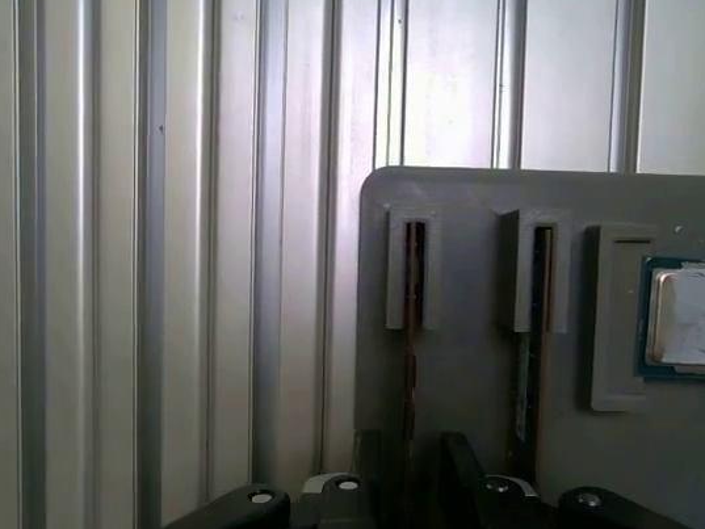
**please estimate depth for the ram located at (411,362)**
16.2cm

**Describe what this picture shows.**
A gripper's fingers are in front of a grey panel with slots holding thin circuit boards and a square chip at its right, with a ridged silvery surface behind it.

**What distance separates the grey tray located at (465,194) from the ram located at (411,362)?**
5.6cm

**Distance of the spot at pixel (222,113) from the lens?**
17.6cm

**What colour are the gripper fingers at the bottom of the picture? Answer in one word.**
Black

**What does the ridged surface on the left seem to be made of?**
It seems to be made of metal.

